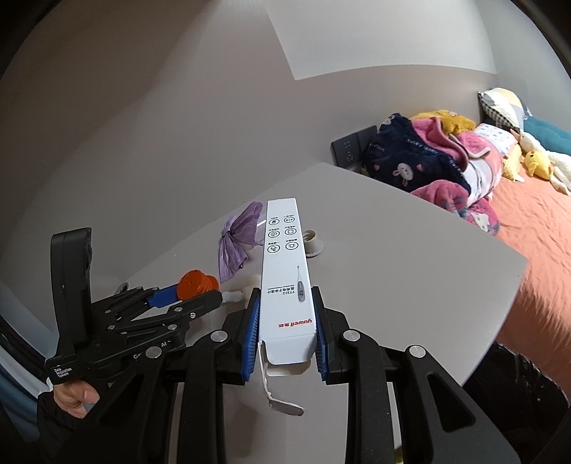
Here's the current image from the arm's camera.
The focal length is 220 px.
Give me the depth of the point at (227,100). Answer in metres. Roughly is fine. 0.36 metres
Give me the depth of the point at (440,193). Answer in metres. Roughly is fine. 0.33 metres
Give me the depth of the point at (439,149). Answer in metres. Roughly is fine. 0.38 metres
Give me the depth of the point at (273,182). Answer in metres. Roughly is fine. 0.50 metres
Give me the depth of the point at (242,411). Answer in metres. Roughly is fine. 0.16 metres
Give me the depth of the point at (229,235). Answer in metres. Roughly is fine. 0.36 metres
